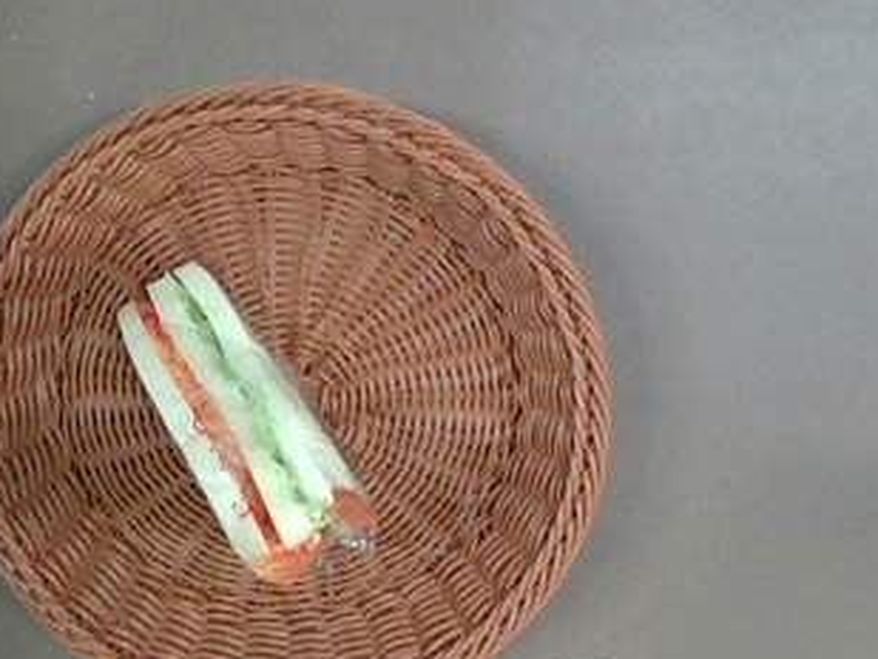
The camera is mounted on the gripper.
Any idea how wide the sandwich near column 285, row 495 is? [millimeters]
53 mm
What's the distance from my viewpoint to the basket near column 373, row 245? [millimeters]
Approximately 514 mm.
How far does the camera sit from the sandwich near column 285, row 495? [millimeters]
Close to 424 mm.
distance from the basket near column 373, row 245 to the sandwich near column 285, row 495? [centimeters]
approx 13.9 cm
